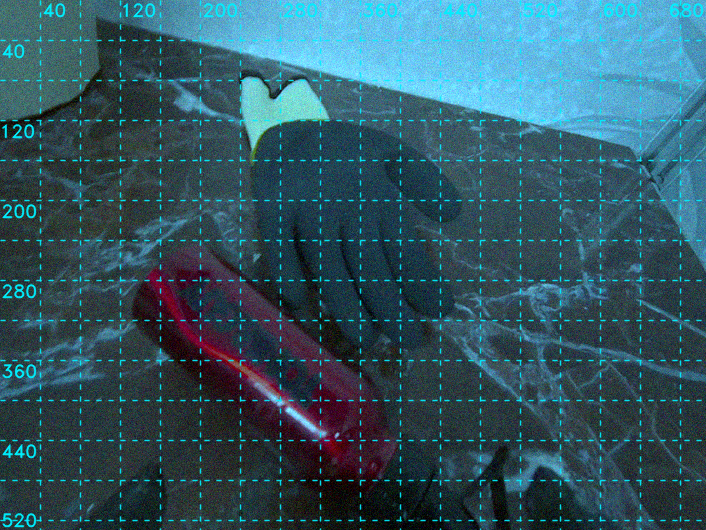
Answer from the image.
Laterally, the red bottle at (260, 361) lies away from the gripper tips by 0.033 m left.
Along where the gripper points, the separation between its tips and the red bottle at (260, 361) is 0.052 m.
